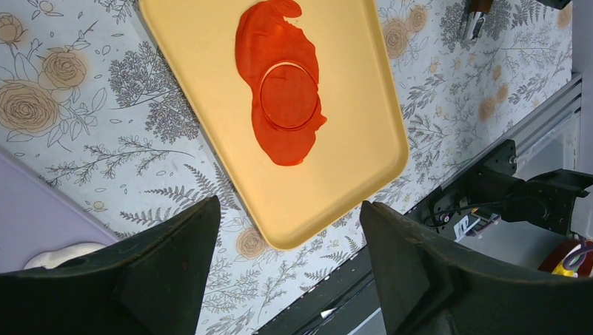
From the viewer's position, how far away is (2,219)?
24.7 cm

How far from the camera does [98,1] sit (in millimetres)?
243

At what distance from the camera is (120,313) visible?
0.221 feet

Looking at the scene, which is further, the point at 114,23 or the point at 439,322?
the point at 114,23

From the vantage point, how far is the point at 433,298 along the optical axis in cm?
7.7

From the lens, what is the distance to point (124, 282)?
6.9 centimetres

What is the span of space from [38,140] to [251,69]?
18.5cm

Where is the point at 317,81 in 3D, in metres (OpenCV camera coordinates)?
(0.023, -0.092, 0.343)

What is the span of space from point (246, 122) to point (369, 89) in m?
0.156

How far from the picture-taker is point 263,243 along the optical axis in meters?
0.369

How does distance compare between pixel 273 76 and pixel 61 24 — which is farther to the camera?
pixel 273 76

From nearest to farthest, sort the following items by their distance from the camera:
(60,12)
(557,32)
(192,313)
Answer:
(192,313) → (60,12) → (557,32)

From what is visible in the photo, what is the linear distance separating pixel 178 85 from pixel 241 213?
14.6 cm

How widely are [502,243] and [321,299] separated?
40.7 centimetres

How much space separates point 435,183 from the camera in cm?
48.1

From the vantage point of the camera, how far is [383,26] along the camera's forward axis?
0.366 meters

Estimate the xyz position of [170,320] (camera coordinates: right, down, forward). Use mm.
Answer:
(-38, 46, 94)

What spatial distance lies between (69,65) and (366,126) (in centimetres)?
30.0

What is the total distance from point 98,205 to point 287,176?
0.184m

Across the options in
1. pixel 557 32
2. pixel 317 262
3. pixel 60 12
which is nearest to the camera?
pixel 60 12

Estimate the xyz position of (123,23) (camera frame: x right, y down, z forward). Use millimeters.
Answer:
(-139, -116, 254)

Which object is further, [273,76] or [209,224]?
[273,76]

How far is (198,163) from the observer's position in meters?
0.311
